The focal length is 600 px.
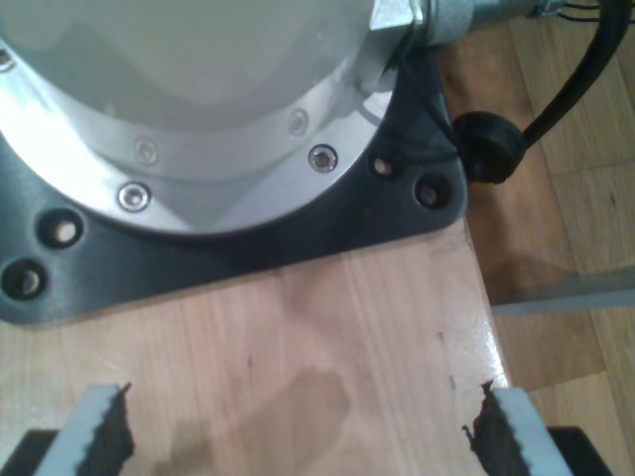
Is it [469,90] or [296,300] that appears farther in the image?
[469,90]

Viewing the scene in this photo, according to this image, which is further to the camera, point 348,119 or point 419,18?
point 348,119

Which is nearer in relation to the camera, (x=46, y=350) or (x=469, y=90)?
(x=46, y=350)

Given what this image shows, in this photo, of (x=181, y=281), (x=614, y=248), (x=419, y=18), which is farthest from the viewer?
(x=614, y=248)

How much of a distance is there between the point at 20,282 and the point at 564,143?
41.08 inches

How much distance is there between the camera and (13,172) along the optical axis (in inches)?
6.82

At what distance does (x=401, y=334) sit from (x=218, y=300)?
0.057m

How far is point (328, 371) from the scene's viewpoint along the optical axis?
184mm

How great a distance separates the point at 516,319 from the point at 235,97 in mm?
940

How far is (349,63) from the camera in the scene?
154 millimetres

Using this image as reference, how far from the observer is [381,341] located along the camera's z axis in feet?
0.616

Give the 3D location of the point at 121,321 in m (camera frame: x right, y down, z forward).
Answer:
(-0.057, 0.023, 0.177)

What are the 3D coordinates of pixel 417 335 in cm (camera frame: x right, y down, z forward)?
(3.1, 2.9, 19.0)

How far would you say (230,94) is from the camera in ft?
0.419

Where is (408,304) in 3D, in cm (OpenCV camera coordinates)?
(2.8, 2.0, 19.1)

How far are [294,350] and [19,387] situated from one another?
7.8 centimetres

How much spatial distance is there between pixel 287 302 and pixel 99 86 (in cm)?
8.7

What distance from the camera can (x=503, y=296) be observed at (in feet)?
3.326

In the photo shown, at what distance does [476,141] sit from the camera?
0.194 meters

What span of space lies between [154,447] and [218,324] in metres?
0.038

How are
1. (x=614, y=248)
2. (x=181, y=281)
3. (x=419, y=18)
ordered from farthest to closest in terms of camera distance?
(x=614, y=248), (x=181, y=281), (x=419, y=18)

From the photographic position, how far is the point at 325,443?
181mm

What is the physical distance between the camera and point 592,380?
1.000 metres
